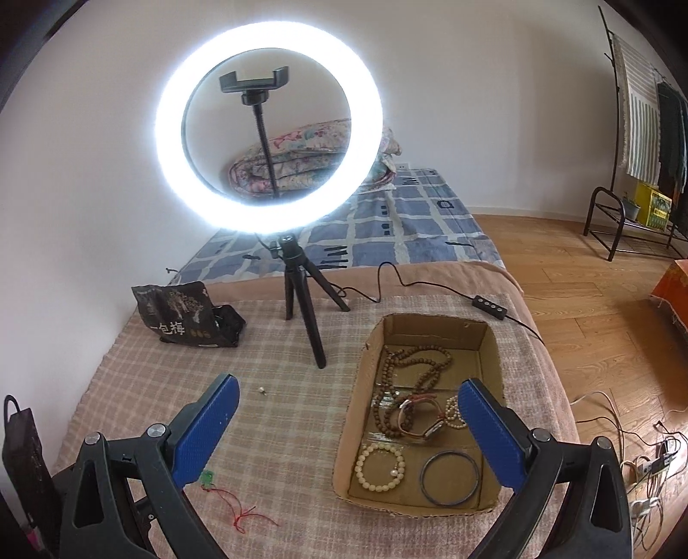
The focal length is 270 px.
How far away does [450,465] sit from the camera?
247 mm

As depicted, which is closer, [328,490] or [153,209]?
[328,490]

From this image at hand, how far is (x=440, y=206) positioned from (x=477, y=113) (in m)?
0.857

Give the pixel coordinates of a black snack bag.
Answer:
(185, 318)

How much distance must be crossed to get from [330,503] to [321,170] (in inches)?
43.50

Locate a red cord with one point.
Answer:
(240,514)

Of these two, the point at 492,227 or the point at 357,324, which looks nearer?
the point at 357,324

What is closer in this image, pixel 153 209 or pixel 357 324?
pixel 357 324

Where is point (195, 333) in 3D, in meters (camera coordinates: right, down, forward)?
(-0.288, 0.067, 0.443)

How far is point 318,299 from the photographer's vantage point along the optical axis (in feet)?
1.742

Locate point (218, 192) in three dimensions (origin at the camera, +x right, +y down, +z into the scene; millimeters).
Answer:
(-160, -133, 286)

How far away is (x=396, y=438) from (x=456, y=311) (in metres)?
0.255

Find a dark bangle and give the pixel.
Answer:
[449, 477]

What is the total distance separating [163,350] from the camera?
472 mm

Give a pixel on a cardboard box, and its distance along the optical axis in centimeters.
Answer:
[490, 340], 32.4 centimeters

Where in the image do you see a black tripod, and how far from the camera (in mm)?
(301, 301), 384 mm

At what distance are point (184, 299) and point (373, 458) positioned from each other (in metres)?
0.393

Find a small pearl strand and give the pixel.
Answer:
(454, 415)

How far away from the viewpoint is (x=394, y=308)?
1.575ft

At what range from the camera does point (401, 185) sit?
1119 millimetres

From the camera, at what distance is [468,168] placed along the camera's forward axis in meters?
1.342

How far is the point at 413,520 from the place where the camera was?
209 mm

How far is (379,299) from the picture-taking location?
0.505 m
